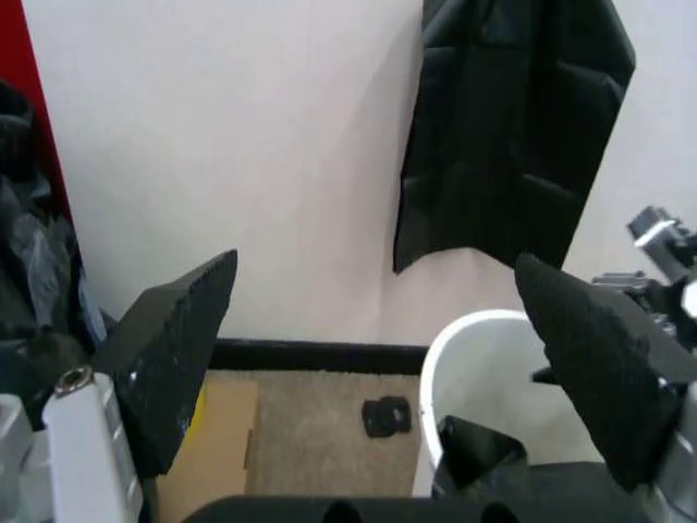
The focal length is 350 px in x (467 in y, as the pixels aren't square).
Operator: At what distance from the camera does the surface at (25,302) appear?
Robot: 349 mm
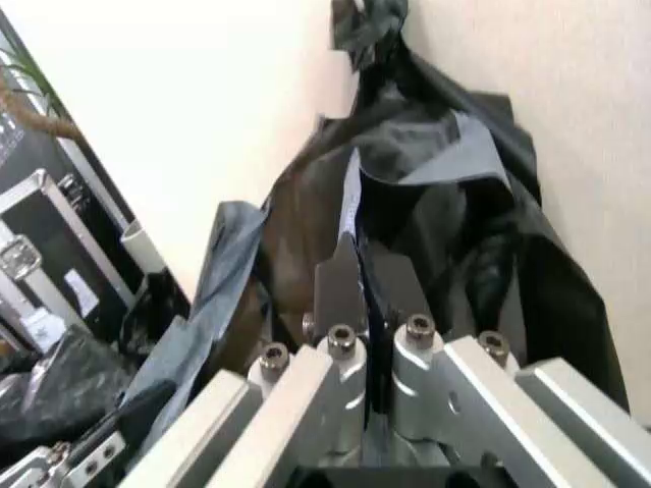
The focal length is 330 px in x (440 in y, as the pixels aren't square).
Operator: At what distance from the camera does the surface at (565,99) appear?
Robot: 319 mm
